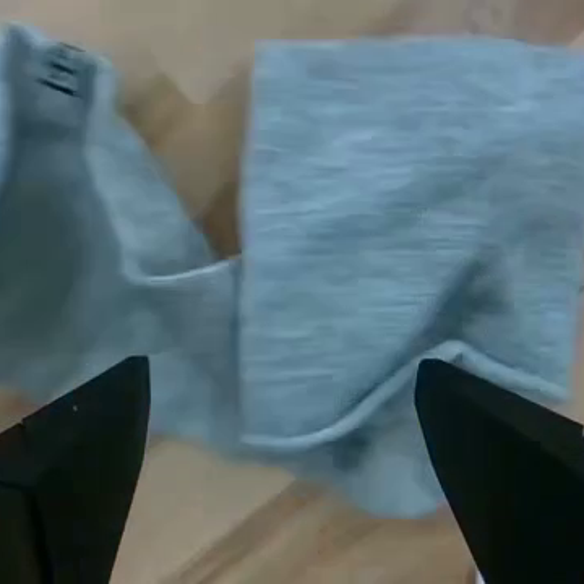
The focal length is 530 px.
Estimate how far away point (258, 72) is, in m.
0.108
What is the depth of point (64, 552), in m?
0.069
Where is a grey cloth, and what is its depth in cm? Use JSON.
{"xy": [420, 161], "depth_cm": 10.8}
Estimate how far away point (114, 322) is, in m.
0.125
